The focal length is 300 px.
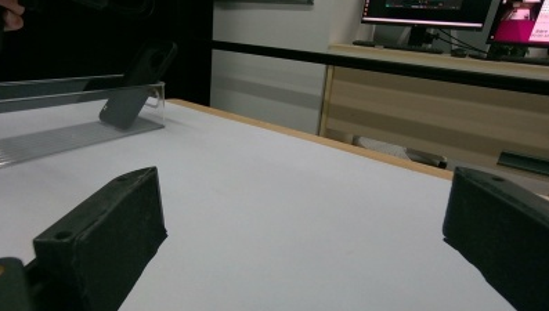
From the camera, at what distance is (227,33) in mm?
1732

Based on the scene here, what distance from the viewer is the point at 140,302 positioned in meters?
0.189

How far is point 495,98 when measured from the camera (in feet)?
3.869

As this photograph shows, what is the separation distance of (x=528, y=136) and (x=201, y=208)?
1.376 metres

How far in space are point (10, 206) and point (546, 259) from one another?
362 millimetres

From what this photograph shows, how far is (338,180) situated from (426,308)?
0.618 ft

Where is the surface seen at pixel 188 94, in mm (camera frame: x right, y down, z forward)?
(-470, -334, 1654)

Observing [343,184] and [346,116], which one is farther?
[346,116]

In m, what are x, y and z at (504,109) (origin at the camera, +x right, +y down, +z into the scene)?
(0.908, -0.180, 1.176)

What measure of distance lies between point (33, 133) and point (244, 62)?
1.475m

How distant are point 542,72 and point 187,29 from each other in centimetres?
151.8

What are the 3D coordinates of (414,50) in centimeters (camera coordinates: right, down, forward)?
(69.4, -52.2, 148.8)

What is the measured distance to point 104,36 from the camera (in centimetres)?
120.5

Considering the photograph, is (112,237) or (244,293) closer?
(112,237)

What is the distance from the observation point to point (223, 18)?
1.715m

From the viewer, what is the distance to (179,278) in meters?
0.209

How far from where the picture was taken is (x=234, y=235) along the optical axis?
0.842ft

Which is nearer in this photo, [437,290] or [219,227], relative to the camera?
[437,290]

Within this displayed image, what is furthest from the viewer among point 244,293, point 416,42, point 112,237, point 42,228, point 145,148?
point 416,42

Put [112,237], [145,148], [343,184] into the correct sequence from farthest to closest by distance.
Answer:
1. [145,148]
2. [343,184]
3. [112,237]

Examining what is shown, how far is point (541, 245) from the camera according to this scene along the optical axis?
64 mm

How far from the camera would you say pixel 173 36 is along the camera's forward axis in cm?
145.9

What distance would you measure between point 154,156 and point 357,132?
129.0 cm
